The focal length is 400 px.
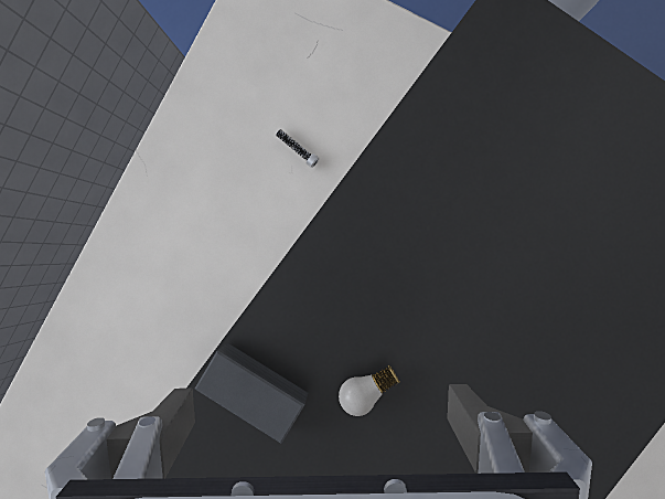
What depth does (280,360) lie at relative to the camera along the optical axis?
0.284 metres

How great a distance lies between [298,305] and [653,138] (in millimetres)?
270

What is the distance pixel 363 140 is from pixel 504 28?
0.125 metres

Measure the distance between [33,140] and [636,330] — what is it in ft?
2.315

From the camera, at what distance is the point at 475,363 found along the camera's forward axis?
0.278m

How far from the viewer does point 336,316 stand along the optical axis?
0.283m

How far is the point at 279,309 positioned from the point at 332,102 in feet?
0.501

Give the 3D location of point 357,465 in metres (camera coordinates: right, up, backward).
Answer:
(0.018, -0.152, -0.281)

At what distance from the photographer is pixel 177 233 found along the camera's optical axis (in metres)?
0.288

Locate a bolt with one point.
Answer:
(298, 148)

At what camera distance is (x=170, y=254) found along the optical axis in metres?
0.288

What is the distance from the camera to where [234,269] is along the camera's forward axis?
0.939ft

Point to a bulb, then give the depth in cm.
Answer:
[365,391], 26.0 cm

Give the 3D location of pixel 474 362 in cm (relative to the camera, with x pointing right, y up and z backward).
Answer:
(9.9, -7.9, -27.8)

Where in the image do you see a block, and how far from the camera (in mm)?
[253,392], 259 mm

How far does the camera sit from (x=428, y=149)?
0.925 feet

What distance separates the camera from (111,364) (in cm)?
28.9
